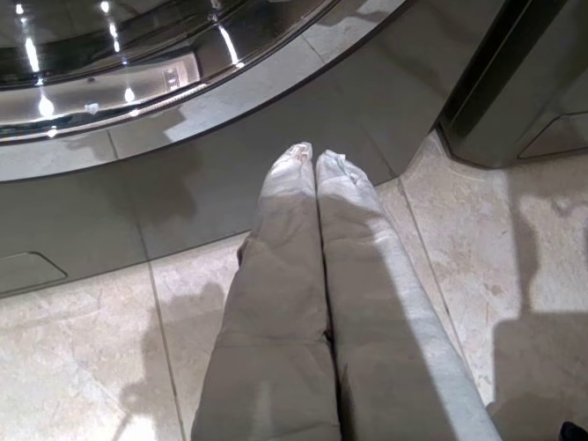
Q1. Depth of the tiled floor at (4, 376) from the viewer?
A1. 64.3 cm

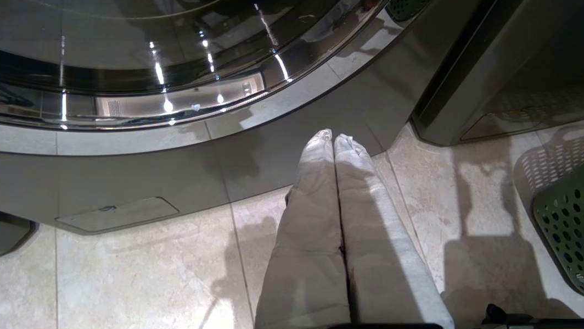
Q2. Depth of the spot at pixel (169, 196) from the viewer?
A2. 56.9 cm

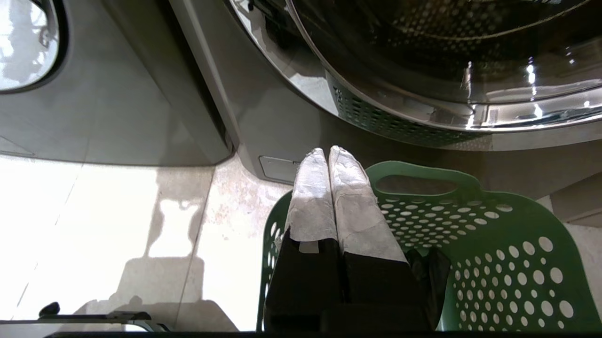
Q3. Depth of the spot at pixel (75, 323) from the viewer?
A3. 40.3 cm

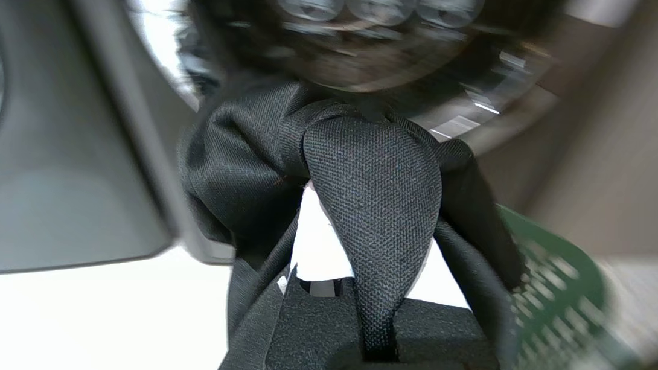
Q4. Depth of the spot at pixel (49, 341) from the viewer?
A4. 70.4 cm

